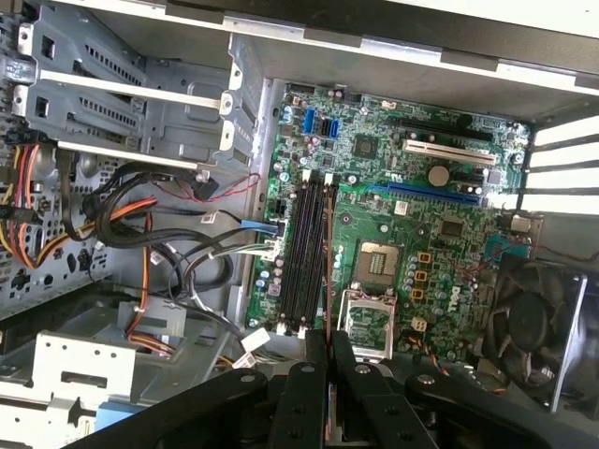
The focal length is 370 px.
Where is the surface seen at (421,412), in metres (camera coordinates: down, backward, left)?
(0.052, -0.103, -0.034)

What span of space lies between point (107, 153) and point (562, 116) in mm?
363

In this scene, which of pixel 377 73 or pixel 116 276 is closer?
pixel 377 73

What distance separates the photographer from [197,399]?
0.310ft

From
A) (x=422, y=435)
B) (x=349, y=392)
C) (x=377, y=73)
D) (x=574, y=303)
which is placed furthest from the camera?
(x=377, y=73)

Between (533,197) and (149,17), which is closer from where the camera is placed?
(149,17)

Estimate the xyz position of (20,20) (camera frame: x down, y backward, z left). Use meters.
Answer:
(-0.119, -0.209, 0.160)

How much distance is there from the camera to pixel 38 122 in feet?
0.73

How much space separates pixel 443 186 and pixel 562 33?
17.5 centimetres

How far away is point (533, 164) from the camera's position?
352 mm

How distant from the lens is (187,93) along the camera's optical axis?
361 millimetres

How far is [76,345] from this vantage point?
0.22 metres

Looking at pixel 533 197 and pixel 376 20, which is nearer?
pixel 376 20

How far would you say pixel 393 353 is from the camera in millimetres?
375

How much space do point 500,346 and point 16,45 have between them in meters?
0.39

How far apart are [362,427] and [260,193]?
292 mm

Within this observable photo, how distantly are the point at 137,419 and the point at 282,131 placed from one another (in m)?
0.30

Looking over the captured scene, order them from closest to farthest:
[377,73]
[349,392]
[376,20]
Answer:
1. [349,392]
2. [376,20]
3. [377,73]

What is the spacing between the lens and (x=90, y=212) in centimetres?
30.7

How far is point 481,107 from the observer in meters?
0.34

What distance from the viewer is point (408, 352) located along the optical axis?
0.37 meters

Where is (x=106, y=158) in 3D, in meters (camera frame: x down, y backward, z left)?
(-0.063, -0.332, 0.175)

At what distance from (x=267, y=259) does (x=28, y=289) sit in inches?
7.42
